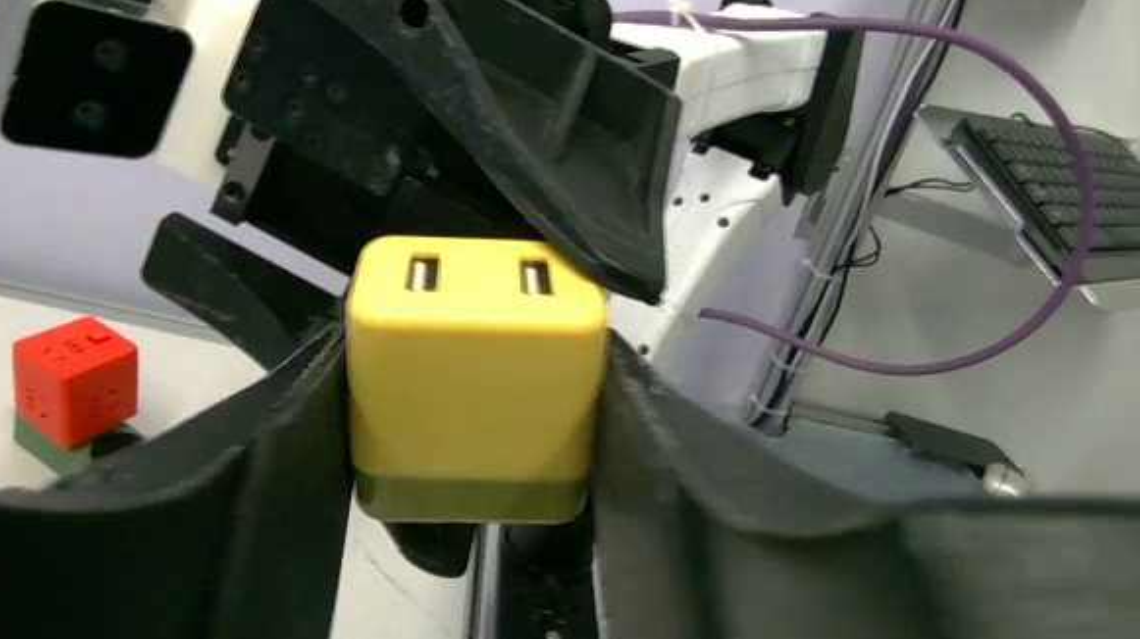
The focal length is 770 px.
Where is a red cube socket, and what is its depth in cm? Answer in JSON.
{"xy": [73, 367], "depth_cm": 50.8}
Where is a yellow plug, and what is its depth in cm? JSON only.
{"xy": [475, 334], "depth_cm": 11.2}
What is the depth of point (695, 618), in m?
0.07
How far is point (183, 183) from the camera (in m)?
0.77
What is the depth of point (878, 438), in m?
0.86
